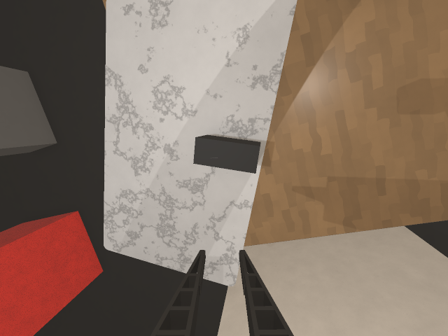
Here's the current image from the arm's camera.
Looking at the point at (274, 138) and the block at (227, 153), what sits nearer the lens is the block at (227, 153).
Relative to the camera, the point at (230, 88) sits at a depth of 38.0 cm.
The distance from the camera to the point at (143, 226) is 49.1 cm.
The 3D distance between the block at (227, 153) and the point at (180, 152) comes to 13.9 cm.
Measured point to point, the point at (118, 36) and the point at (230, 88) are 25.2 cm apart.
The point at (295, 204) has a depth from the camera of 40.7 cm.
